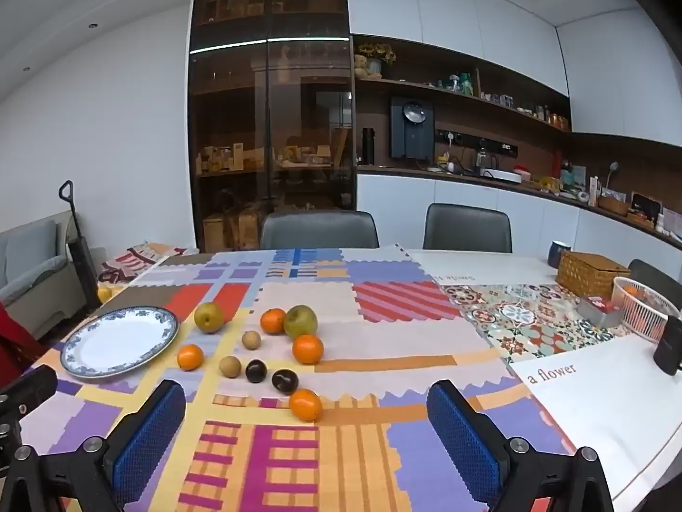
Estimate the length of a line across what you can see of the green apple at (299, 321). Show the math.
True size ≈ 4.8 cm
Edge pixels: (283, 325), (316, 317)
Size in the image = √((316 - 283)² + (325 - 317)²) = 34 px
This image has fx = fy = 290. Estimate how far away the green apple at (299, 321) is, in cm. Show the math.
Depth = focal length × true size / size in the image = 290 × 4.8 / 34 = 40.9 cm
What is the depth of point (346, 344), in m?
0.42
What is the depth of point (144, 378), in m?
0.34
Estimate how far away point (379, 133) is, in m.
1.54
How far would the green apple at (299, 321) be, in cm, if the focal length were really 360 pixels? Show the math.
Depth = focal length × true size / size in the image = 360 × 4.8 / 34 = 50.8 cm
